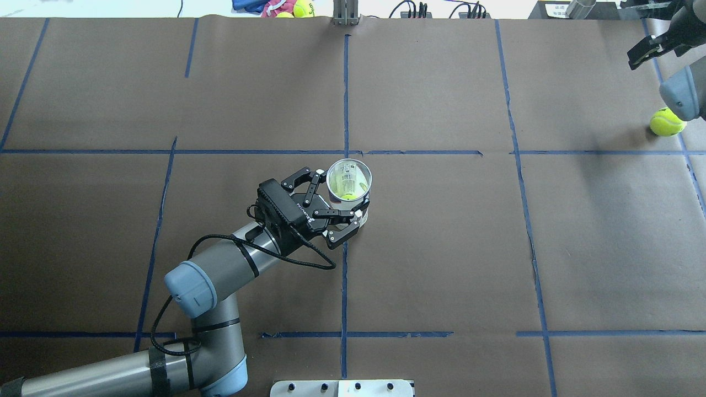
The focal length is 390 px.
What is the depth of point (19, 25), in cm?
102.2
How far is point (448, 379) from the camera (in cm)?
73.1
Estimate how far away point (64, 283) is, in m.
0.787
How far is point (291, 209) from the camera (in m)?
0.529
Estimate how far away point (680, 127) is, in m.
0.875
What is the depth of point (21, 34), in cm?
101.6
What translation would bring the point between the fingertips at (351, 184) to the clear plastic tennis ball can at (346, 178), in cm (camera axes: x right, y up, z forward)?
-1.1, 1.4, 3.8
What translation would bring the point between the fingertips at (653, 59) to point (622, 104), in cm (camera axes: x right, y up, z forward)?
3.3, -6.0, 14.1
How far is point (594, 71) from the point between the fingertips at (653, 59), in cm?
18.5
